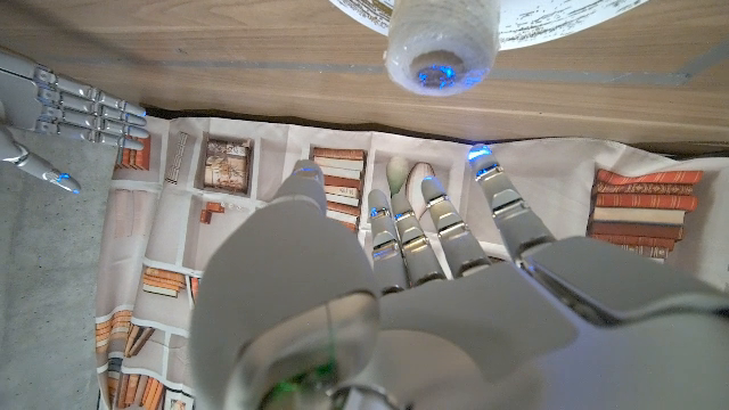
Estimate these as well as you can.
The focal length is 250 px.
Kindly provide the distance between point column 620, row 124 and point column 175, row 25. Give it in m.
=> ~0.599 m
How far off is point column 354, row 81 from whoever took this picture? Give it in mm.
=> It's roughly 372 mm from the lens.
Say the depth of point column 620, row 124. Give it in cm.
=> The depth is 34.6 cm.
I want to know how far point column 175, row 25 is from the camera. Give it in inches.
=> 12.5 in.
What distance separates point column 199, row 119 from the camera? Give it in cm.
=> Point column 199, row 119 sits about 68.2 cm away.
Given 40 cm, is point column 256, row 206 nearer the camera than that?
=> no
